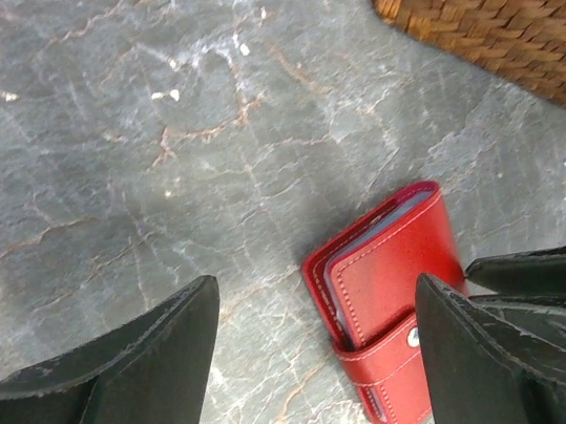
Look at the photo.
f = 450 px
Question: Estimate the real-world distance between the spot at pixel (420, 255) and the spot at pixel (124, 420).
Answer: 146mm

Question: Estimate how far from the lens the spot at pixel (420, 255) is.
Answer: 194mm

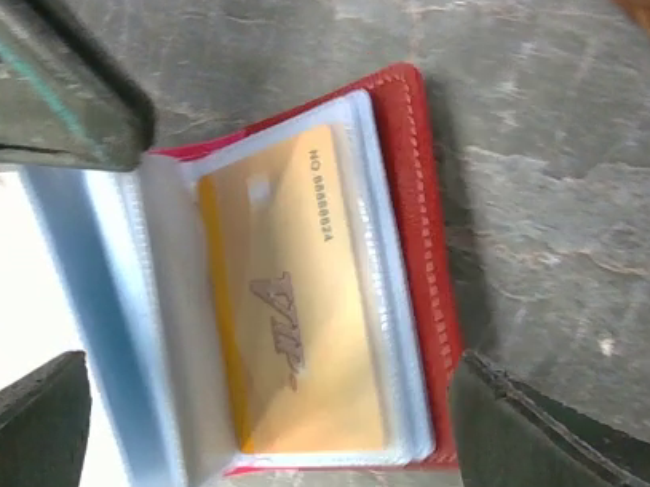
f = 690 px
Question: Estimate the real-world distance between the spot at pixel (376, 262) and the spot at pixel (644, 11).
Answer: 83mm

Question: Estimate how far from the lens the spot at pixel (470, 455) is.
Answer: 133mm

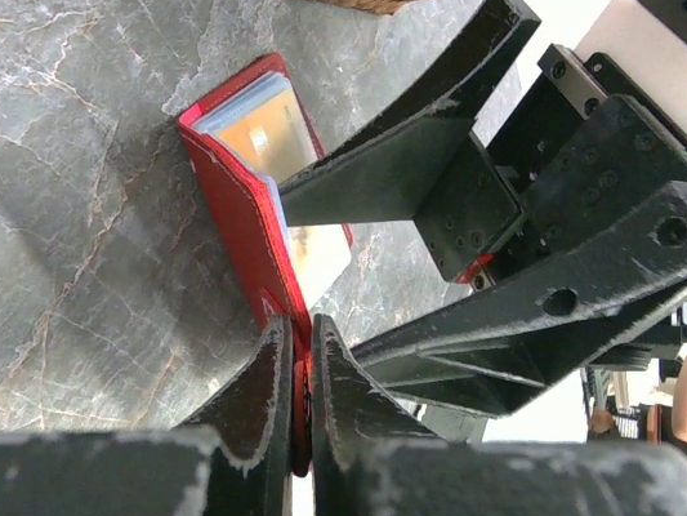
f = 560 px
Question: Estimate the real-world distance between the spot at pixel (520, 430) and the spot at pixel (259, 71).
Answer: 501mm

Question: Estimate how far from the lens the spot at pixel (259, 71) is.
Answer: 234mm

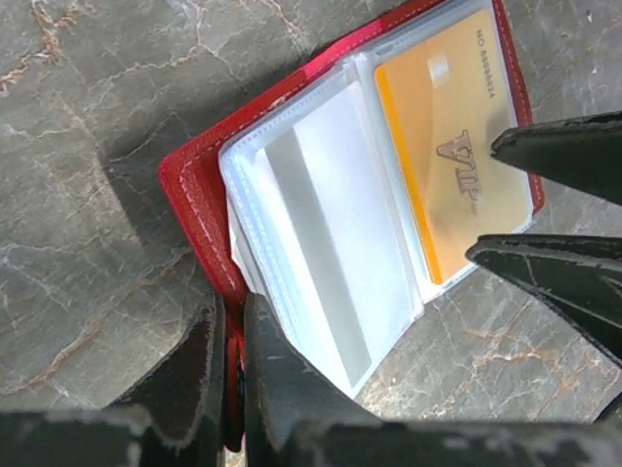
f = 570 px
Question: Estimate the real-world distance between the spot at pixel (215, 52) and the spot at pixel (201, 376).
Answer: 100mm

Question: Estimate how far from the lens the spot at pixel (300, 58) is.
Answer: 173mm

